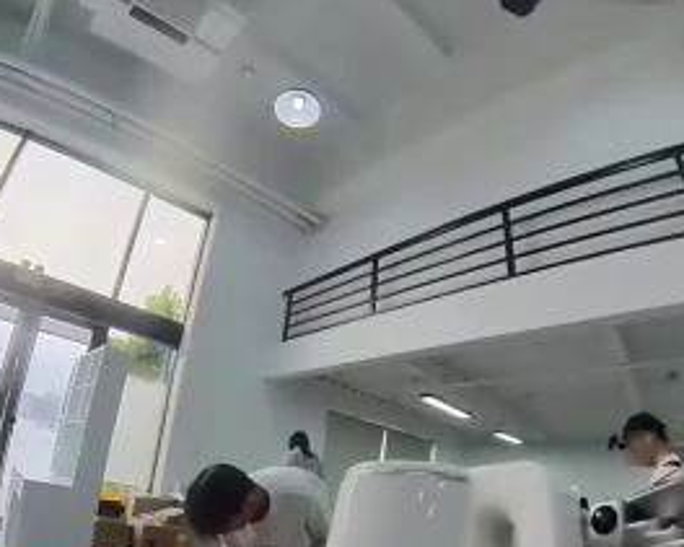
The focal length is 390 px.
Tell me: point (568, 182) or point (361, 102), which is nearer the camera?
point (568, 182)
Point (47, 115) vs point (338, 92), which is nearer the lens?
point (47, 115)
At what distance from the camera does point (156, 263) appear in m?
3.97 m
